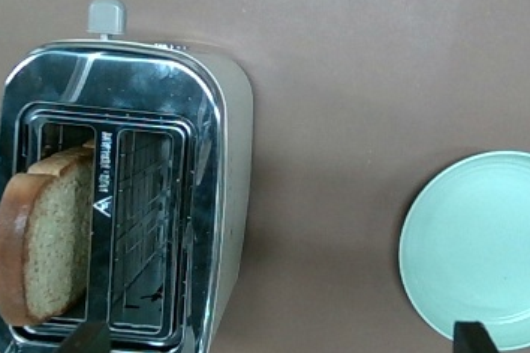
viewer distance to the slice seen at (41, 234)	14 inches
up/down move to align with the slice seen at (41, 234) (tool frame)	down 1 inch
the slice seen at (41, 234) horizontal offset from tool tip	left 6 inches
